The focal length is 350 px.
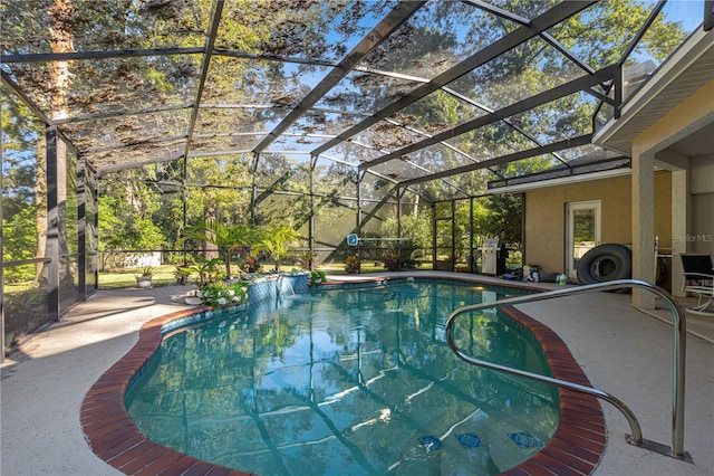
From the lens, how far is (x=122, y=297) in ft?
24.0

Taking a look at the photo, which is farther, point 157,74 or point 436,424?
point 157,74

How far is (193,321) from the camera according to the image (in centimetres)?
589

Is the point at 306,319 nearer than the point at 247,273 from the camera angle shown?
Yes

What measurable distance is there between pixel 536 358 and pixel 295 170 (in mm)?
9412

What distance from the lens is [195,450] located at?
2.35 meters

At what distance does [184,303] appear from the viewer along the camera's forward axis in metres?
6.61

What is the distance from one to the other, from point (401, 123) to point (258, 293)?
507cm

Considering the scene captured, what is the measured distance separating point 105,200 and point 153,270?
85.6 inches

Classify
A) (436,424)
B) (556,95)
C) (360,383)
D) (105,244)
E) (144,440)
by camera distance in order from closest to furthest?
(144,440)
(436,424)
(360,383)
(556,95)
(105,244)

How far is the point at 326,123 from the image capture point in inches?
318

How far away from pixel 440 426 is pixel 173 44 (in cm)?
504

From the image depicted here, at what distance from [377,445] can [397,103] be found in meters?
5.97

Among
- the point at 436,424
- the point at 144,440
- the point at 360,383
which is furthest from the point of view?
the point at 360,383

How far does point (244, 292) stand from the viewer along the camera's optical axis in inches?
280

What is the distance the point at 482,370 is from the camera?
3.77m

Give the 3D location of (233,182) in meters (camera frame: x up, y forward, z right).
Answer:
(1.72, 10.74, -3.83)

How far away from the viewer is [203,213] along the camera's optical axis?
1038 centimetres

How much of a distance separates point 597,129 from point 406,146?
4.48 m

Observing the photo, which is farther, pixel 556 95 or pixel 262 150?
pixel 262 150

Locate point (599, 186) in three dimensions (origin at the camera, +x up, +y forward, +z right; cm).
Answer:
(138, 918, 645)

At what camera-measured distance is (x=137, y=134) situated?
22.8 feet

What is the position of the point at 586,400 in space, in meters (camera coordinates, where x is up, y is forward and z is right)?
(-1.19, 2.54, 1.69)
